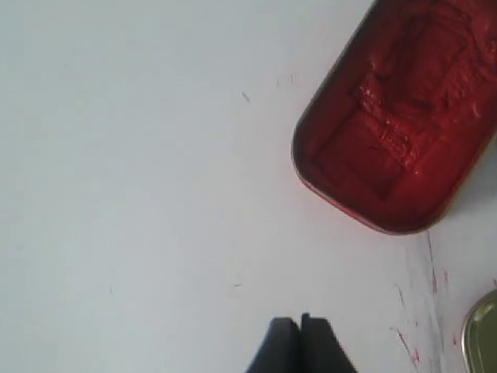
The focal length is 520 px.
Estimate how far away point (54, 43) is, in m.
0.278
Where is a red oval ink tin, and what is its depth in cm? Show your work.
Location: (428, 78)
Edge pixels: (348, 47), (491, 139)
Apparent span = √((491 - 348)² + (139 - 47)²) = 170 px
True span ≈ 8.2 cm
Distance = focal length × true span / apparent span = 520 × 8.2 / 170 = 25.1 cm
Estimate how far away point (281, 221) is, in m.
0.269
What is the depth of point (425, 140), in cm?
25.4
